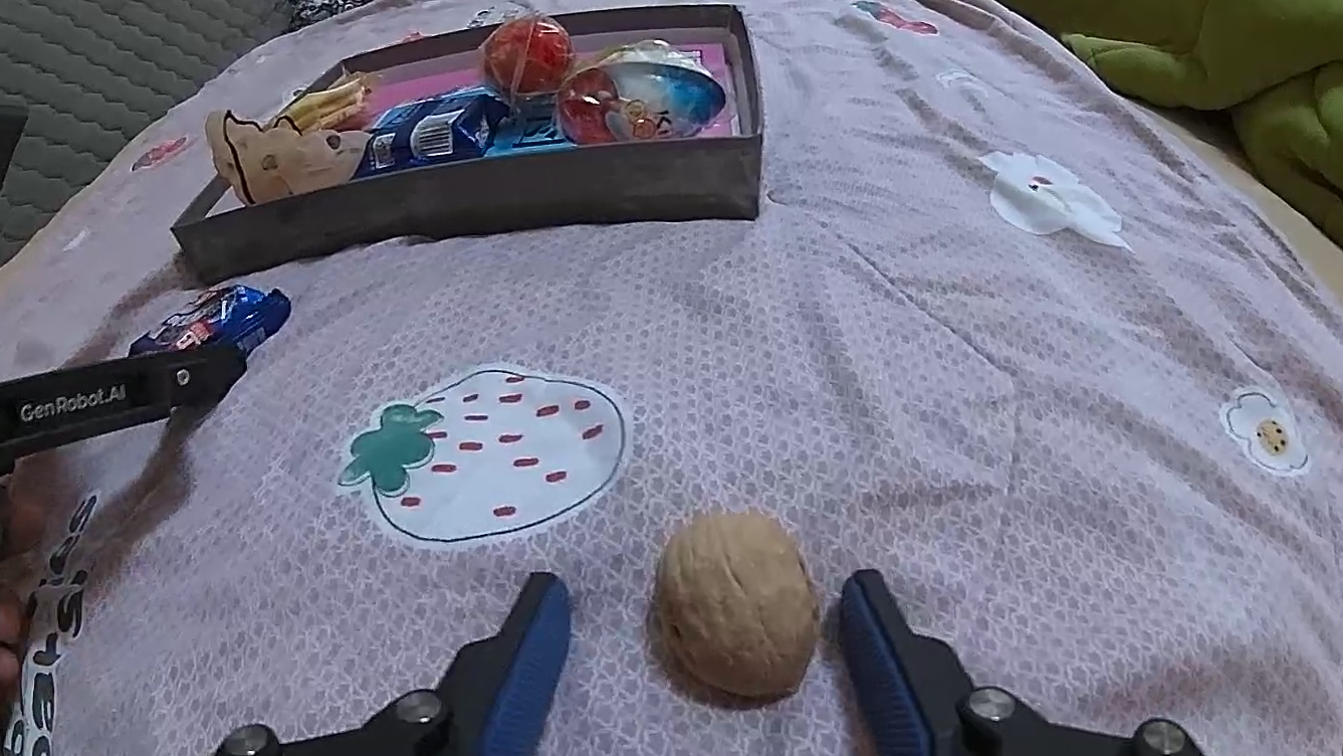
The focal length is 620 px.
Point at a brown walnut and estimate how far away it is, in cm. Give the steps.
Pixel: (734, 604)
Opposite edges: (652, 605), (820, 610)
Size in pixels = sqrt((820 - 652)^2 + (610 - 605)^2) = 168 px
Actual size ≈ 3.0 cm
Distance from the camera = focal length * actual size / size in pixels = 620 * 3.0 / 168 = 11.1 cm
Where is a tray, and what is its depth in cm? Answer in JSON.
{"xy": [473, 207], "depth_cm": 22.7}
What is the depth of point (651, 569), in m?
0.12
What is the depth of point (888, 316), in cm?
18.1
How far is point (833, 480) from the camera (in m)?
0.14
